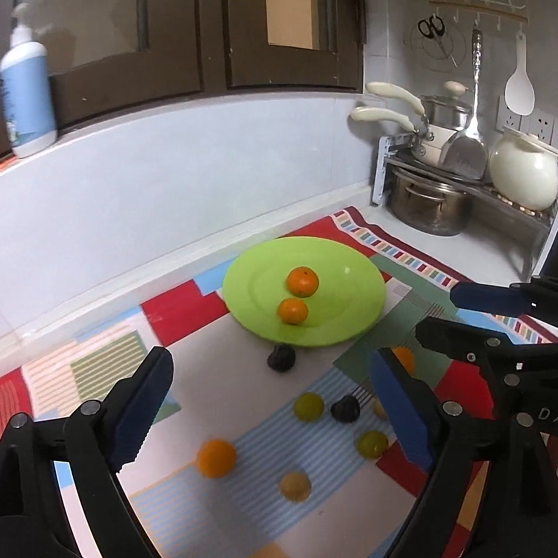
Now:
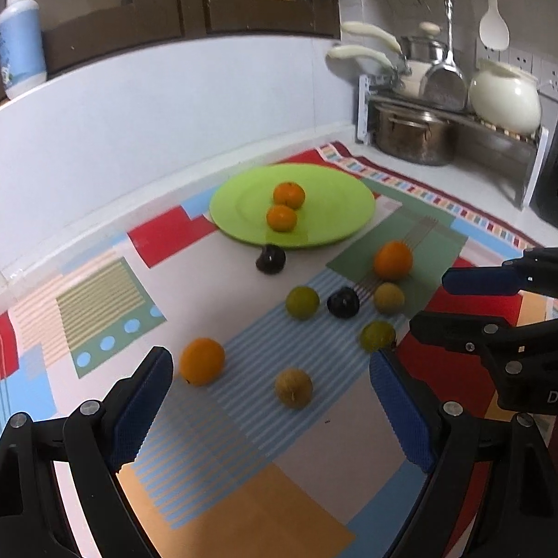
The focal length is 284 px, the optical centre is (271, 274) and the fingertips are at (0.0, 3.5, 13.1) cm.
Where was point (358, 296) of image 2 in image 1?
[359, 401]
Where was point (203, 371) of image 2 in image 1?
[215, 465]
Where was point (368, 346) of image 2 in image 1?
[363, 452]
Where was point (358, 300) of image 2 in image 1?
[358, 406]
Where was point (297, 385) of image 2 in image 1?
[297, 481]
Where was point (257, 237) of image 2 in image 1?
[268, 331]
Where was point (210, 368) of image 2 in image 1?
[222, 463]
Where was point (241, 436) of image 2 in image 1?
[248, 520]
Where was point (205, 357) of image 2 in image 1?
[217, 452]
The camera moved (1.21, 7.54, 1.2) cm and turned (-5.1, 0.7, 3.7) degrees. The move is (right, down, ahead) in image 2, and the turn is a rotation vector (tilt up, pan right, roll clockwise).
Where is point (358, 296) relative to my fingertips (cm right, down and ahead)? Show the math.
In image 1: (359, 401)
Lens distortion: too large to triangulate
Depth ≈ 23.4 cm
Right of the camera ≈ 7.5 cm
Down from the camera ≈ 1.9 cm
Offset = (right, down, depth) - fingertips = (7.5, 1.9, 23.4) - (0.0, 3.5, 13.1) = (7.5, -1.6, 10.3) cm
Would closing now pinch that exact spot? no
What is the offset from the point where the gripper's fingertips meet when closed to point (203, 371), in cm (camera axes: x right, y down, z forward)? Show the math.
In image 1: (215, 465)
Lens distortion: too large to triangulate
Depth ≈ 18.8 cm
Right of the camera ≈ -4.8 cm
Down from the camera ≈ 6.9 cm
Offset = (right, down, depth) - fingertips = (-4.8, 6.9, 18.8) - (0.0, 3.5, 13.1) = (-4.8, 3.4, 5.7) cm
Would closing now pinch that exact spot? no
